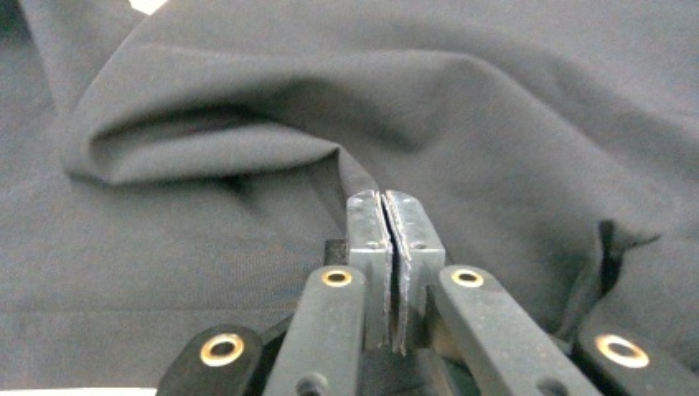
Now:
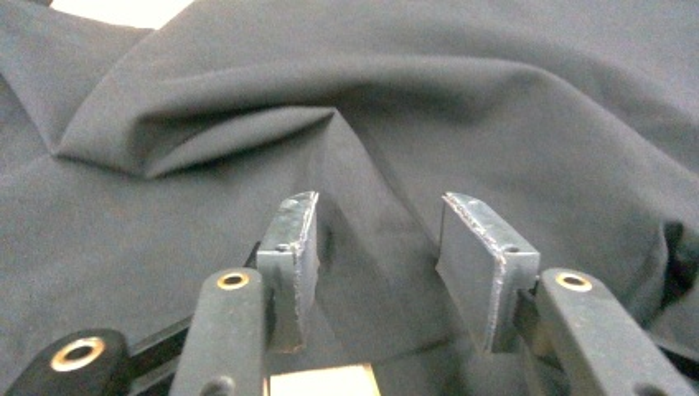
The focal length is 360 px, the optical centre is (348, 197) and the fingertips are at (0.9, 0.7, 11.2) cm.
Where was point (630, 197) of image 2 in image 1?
[569, 196]
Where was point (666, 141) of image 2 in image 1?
[613, 133]
